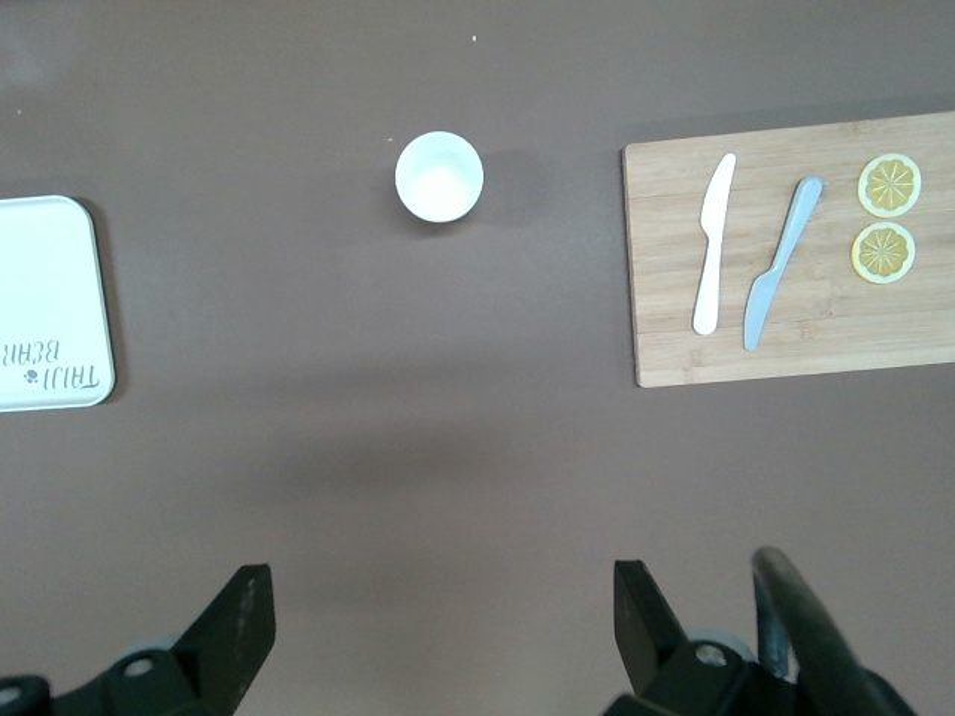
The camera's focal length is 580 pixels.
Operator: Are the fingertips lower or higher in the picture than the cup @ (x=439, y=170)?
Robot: lower
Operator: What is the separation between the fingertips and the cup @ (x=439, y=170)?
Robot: 44.1 cm
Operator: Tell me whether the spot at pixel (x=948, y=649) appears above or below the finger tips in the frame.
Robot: below
